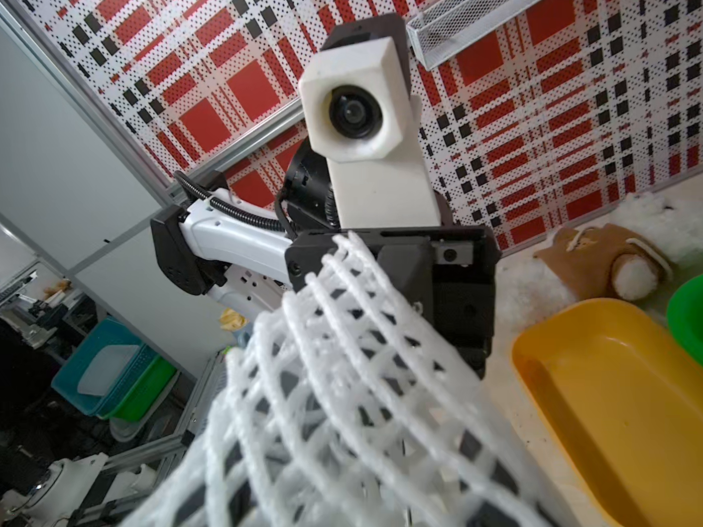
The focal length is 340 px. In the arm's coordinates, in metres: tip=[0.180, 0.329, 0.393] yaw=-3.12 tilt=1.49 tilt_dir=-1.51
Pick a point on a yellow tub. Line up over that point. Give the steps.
Yellow tub: at (692, 476)
Spot straight below the gripper: (351, 456)
Offset right in the picture: about 0.182 m
Offset up in the picture: about 0.124 m (measured in the arm's xy plane; from this camera angle, the point appears below the landing spot)
Picture right, in the arm's axes = (cos(yaw), sin(yaw)) = (cos(-3.12), sin(-3.12)) = (-1.000, -0.022)
Picture up, in the arm's axes = (-sin(yaw), cos(yaw)) = (0.022, -1.000)
Move = offset right * picture right + offset up * picture up = 0.182 * (-1.000, -0.022) + 0.124 * (0.022, -1.000) = (-0.179, -0.128) m
Goal = tip + move = (0.180, 0.329) + (-0.179, -0.128) = (0.001, 0.201) m
Distance to move = sqrt((-0.179)^2 + (-0.128)^2) = 0.220 m
Already lined up (within 0.02 m)? 0.220 >= 0.02, so no
